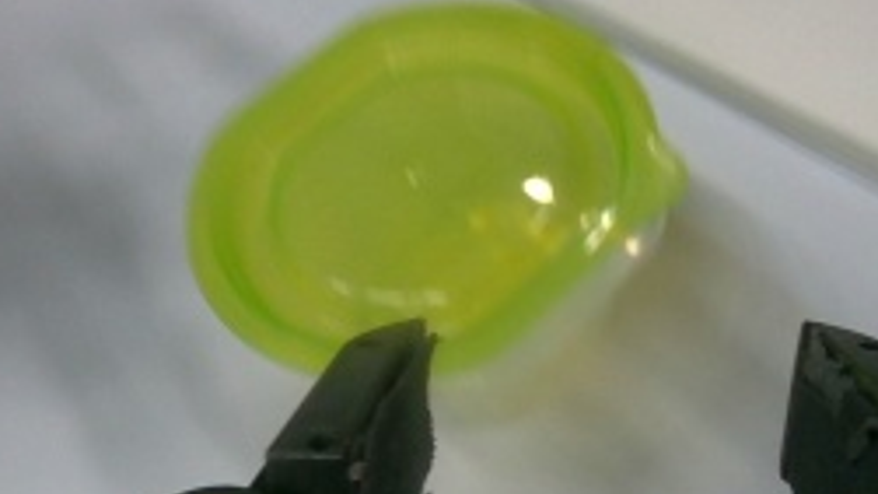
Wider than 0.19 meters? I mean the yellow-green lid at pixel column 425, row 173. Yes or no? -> no
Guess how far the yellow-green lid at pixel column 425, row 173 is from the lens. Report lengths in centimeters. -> roughly 17 centimeters
